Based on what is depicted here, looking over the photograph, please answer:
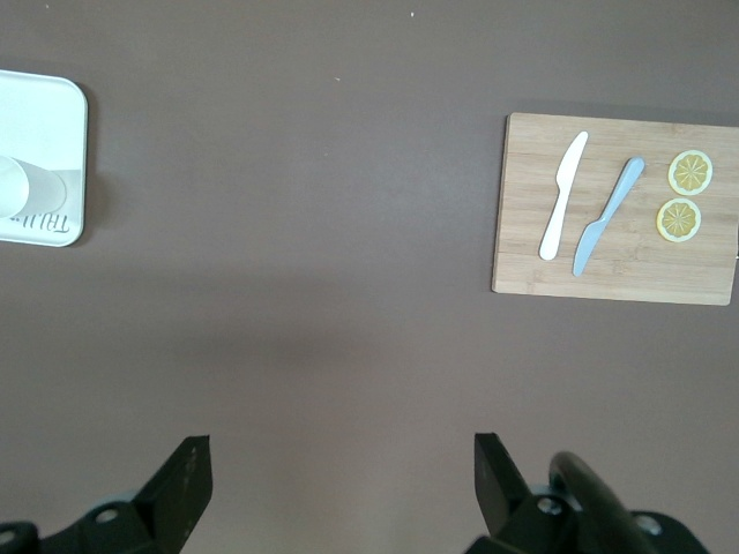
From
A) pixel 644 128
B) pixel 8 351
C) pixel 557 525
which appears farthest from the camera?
pixel 8 351

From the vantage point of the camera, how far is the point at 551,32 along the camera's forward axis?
580mm

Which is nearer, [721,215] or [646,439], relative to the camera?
[721,215]

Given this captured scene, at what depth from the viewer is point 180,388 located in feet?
2.082

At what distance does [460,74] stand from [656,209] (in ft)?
1.047

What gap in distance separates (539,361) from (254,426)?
0.419 meters

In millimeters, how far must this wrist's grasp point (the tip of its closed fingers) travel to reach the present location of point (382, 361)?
473

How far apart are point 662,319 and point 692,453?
0.211 meters

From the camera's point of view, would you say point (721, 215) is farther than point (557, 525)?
Yes

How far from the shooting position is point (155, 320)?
0.623 m

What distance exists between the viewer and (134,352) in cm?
62.8

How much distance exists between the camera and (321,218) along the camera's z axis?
60.8 centimetres

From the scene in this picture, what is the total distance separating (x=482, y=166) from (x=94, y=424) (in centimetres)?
65.9

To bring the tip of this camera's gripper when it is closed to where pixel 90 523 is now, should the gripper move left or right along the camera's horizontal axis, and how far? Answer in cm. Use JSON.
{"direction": "left", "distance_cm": 5.3}

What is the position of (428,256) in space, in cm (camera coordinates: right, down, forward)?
(7.8, -3.0, 61.5)

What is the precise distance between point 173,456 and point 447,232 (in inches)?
20.44

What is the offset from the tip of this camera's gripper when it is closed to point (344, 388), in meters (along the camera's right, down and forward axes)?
(-0.028, 0.096, 0.473)

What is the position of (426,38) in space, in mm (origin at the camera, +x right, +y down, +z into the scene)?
(71, -314, 580)

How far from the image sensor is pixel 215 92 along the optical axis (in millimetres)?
587

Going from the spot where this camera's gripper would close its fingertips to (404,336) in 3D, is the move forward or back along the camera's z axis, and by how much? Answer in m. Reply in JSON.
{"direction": "forward", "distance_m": 0.464}

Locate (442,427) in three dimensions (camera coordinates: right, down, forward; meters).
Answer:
(0.102, 0.215, 0.645)

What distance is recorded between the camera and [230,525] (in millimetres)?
660

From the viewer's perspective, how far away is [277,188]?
0.603 meters

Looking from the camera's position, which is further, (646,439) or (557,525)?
(646,439)

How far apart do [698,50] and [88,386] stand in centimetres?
95.2

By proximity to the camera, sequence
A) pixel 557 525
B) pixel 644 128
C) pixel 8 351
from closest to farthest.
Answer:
1. pixel 557 525
2. pixel 644 128
3. pixel 8 351

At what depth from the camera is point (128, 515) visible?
0.341ft
